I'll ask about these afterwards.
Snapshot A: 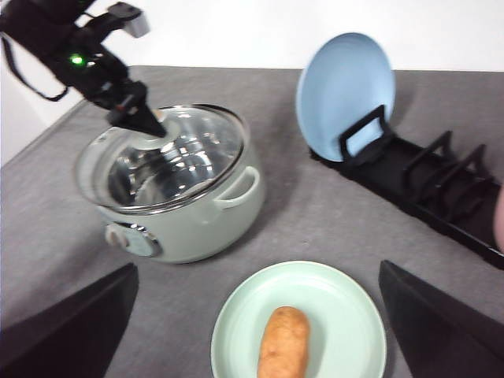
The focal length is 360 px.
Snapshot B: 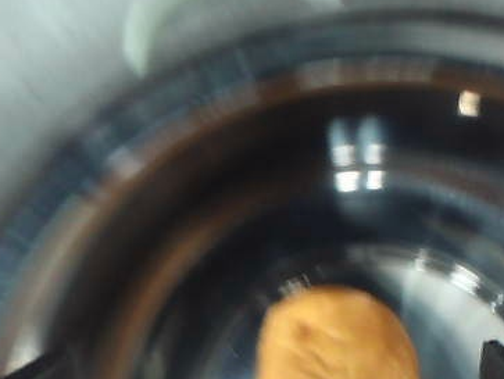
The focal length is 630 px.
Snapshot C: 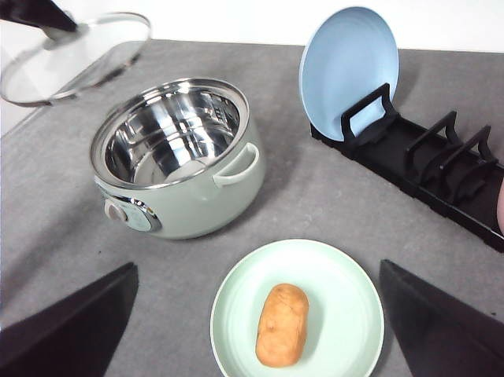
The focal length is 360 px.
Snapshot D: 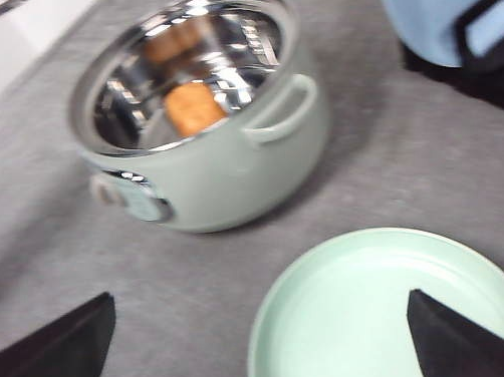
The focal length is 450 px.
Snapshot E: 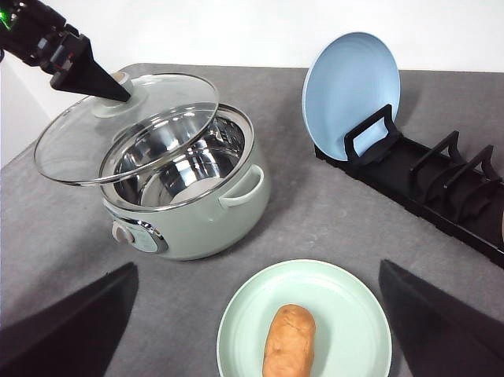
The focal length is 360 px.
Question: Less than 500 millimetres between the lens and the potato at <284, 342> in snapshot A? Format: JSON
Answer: {"result": true}

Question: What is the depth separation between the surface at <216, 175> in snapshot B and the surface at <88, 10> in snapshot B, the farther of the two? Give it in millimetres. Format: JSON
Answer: {"result_mm": 139}

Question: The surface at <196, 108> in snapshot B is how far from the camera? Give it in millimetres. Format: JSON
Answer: {"result_mm": 185}

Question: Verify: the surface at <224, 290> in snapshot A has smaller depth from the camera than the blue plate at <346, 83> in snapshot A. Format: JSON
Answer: {"result": true}

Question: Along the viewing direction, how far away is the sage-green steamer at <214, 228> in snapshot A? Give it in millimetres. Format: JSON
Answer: {"result_mm": 481}

